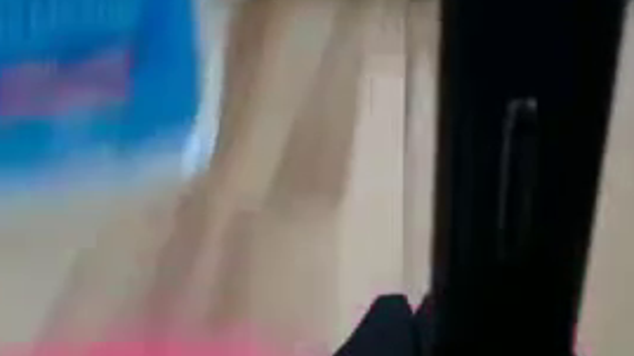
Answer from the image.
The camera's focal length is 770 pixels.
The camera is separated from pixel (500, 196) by 61 mm.
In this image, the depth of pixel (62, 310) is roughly 251 mm.
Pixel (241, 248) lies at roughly 274 mm from the camera.
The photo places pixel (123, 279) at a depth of 263 mm.
